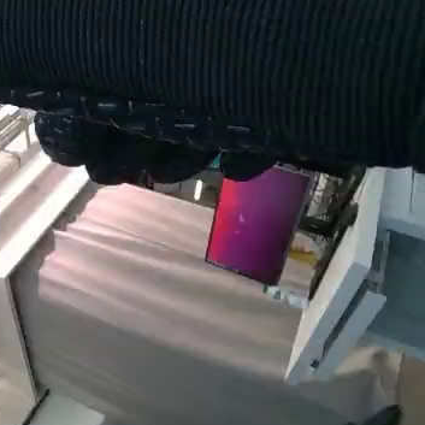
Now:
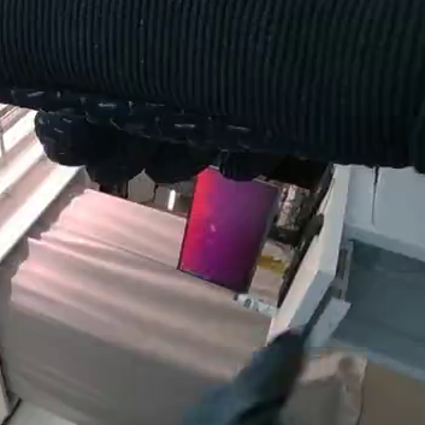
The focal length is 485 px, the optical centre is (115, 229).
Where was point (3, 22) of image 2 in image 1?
on the gripper
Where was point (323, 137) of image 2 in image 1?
on the gripper
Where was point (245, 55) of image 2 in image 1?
on the gripper
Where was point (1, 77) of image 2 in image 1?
on the gripper
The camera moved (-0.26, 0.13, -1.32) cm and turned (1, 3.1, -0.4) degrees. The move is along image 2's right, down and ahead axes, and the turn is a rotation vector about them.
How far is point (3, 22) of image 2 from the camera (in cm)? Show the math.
Same point in image 1: it moves with the camera, so can't triangulate
Estimated depth ≈ 7.6 cm
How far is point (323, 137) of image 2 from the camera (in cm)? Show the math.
Same point in image 1: it moves with the camera, so can't triangulate
Estimated depth ≈ 6.6 cm
